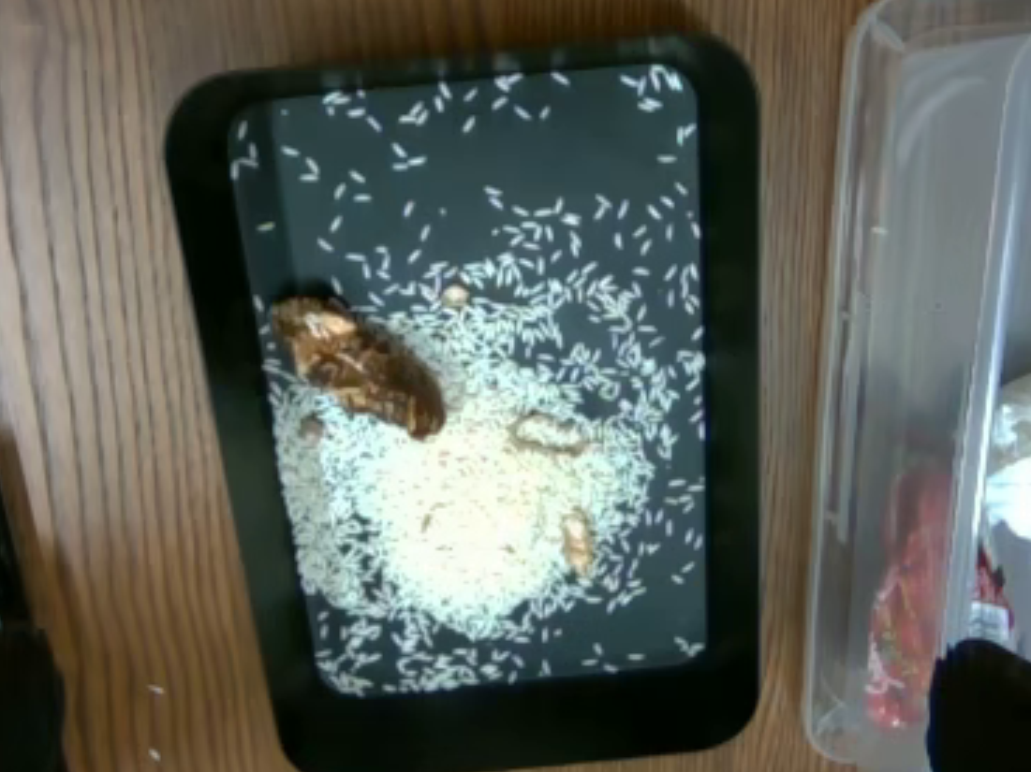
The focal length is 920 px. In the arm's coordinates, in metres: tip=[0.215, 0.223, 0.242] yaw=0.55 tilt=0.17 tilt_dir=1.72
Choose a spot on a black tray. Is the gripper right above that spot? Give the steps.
Black tray: pixel (670, 706)
Where the gripper would land: (455, 245)
Gap right in the picture ≈ 0.093 m
Gap up in the picture ≈ -0.201 m
Picture right, in the arm's axes = (cos(yaw), sin(yaw)) = (cos(0.55), sin(0.55)) = (0.853, 0.523)
Picture up, in the arm's axes = (-sin(yaw), cos(yaw)) = (-0.523, 0.853)
Move = gap right × picture right + gap up × picture up = 0.093 × (0.853, 0.523) + (-0.201) × (-0.523, 0.853) = (0.184, -0.123) m
Target = tip + move = (0.215, 0.223) + (0.184, -0.123) = (0.399, 0.100) m
Length of the move = √(0.184² + (-0.123)²) = 0.221 m
Lined up (within 0.02 m)? 0.221 ≥ 0.02, so no
